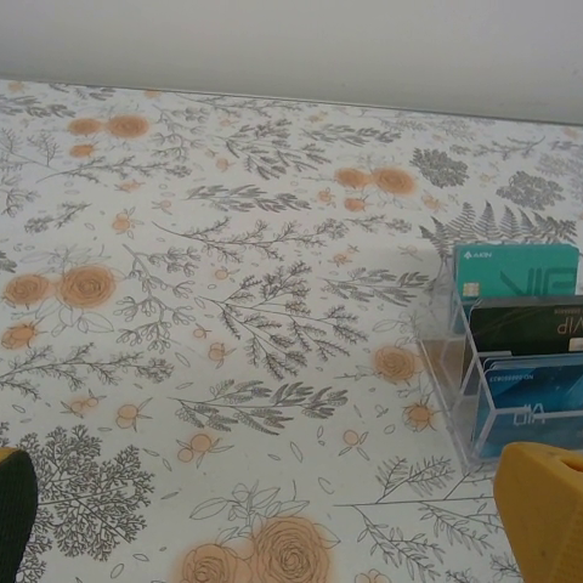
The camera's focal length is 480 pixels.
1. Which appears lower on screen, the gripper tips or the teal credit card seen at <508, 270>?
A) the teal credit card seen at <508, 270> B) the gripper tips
B)
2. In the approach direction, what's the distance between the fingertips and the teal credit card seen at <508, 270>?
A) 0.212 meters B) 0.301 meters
A)
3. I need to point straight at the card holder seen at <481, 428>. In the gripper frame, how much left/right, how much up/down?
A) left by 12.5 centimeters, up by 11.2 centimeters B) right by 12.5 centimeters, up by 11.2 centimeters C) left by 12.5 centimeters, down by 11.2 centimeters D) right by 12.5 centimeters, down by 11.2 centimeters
D)
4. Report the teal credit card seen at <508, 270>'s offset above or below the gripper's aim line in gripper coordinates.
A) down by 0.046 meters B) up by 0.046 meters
A)
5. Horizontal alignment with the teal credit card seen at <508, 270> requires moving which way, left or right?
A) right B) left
A)
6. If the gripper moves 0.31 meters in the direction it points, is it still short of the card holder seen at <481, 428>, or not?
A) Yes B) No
B)
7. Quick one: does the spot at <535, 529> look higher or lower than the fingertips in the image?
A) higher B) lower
B)
